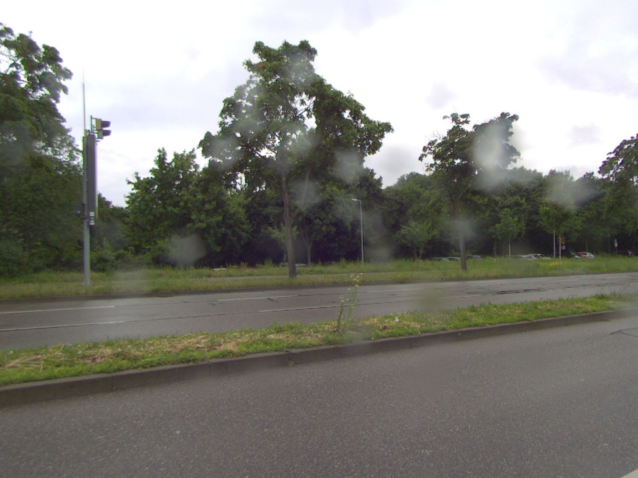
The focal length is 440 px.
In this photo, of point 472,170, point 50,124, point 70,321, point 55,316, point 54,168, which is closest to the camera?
point 70,321

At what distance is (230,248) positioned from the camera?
42.4 meters

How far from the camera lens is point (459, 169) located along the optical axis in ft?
84.2

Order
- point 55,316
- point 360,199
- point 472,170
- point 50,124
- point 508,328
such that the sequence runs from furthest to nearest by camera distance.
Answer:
point 360,199, point 472,170, point 50,124, point 55,316, point 508,328

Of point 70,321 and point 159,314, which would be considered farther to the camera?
point 159,314

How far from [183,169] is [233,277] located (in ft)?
63.3

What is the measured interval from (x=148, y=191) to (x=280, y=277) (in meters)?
21.0

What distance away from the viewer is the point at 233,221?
4078cm

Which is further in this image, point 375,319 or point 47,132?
point 47,132

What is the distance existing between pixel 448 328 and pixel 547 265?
92.1 ft

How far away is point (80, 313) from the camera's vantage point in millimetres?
9804

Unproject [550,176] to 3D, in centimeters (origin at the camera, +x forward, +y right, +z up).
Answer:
(7522, 3978, 1031)

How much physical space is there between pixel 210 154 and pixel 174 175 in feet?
63.8

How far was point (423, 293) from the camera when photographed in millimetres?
13973

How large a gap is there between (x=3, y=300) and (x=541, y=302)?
15.2 metres

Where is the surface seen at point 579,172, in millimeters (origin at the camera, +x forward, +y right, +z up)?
(71771, 42686, 10515)

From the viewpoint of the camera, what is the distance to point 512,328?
24.9ft

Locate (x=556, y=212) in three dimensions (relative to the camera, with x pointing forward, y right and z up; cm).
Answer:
(3168, 1716, 188)

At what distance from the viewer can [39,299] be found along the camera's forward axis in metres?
14.3

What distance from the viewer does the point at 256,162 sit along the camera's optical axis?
2204 centimetres

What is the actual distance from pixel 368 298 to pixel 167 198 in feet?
91.0

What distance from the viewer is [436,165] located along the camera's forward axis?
26.0 metres

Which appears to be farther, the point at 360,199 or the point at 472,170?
the point at 360,199
